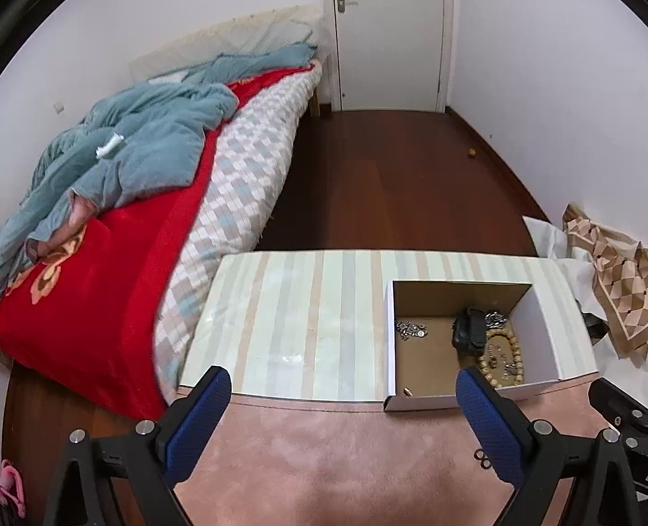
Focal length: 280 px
the spot at (364, 444) camera distance: 23.4 centimetres
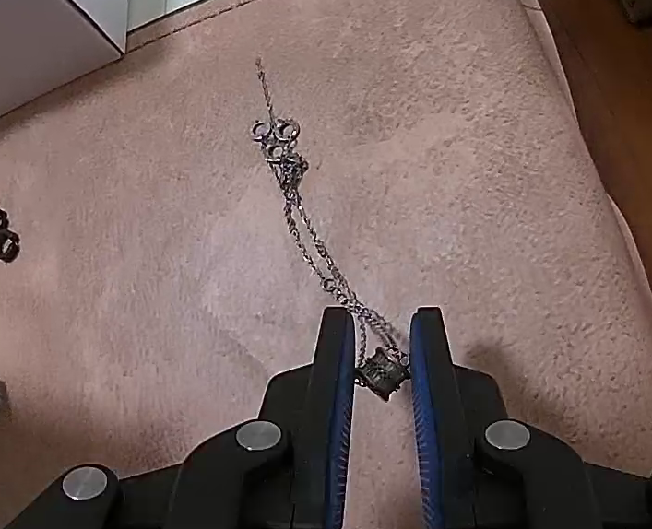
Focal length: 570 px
the spot at (504, 104) camera distance: 16.5 centimetres
